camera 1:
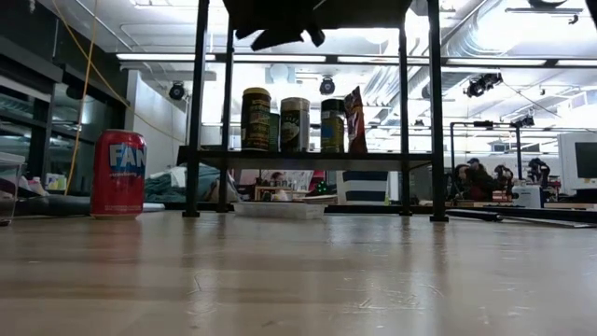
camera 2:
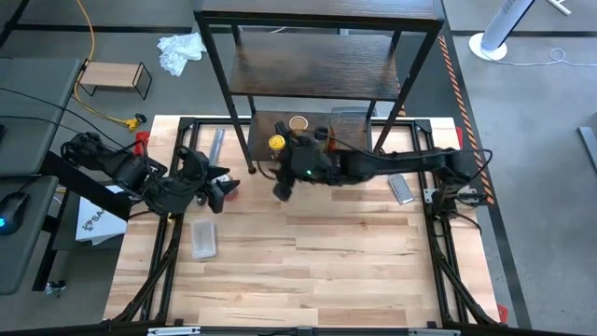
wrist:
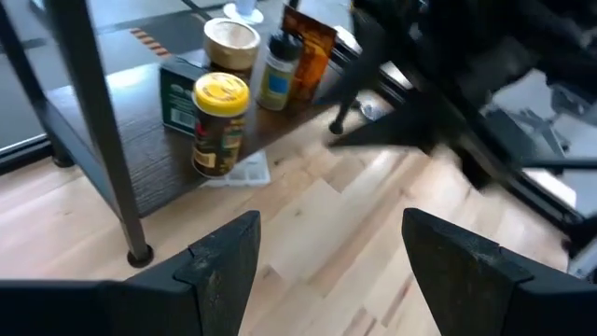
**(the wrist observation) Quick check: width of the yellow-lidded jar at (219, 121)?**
Approximately 4.6 cm.

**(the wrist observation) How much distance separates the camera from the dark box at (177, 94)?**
Approximately 32.8 cm.

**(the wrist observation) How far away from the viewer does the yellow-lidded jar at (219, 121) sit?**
Approximately 27.6 cm.

